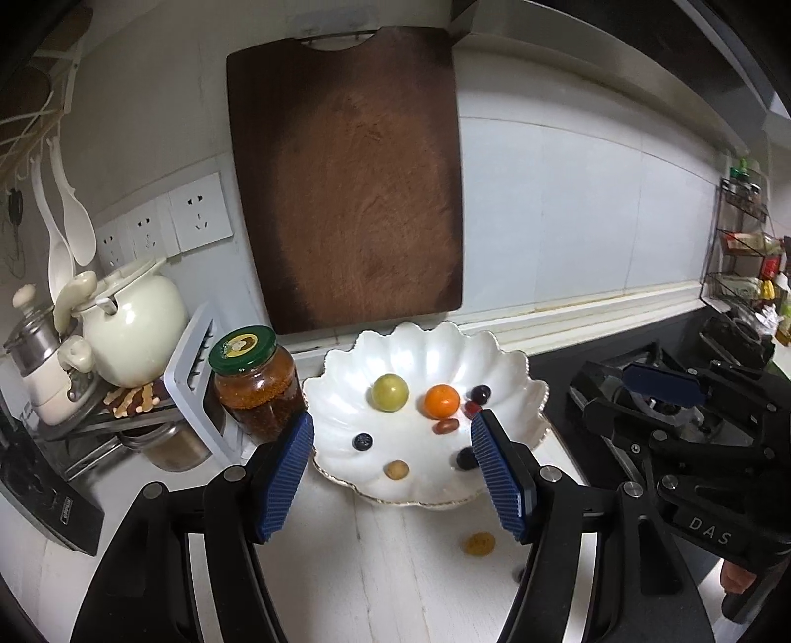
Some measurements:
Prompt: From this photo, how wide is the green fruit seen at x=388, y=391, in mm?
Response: 47

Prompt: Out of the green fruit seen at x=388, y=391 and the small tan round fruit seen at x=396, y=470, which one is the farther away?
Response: green fruit

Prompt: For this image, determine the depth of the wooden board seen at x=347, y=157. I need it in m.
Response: 0.298

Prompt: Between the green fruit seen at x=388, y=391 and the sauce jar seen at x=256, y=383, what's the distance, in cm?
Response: 16.0

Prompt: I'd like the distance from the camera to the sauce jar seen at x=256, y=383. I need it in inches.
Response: 11.6

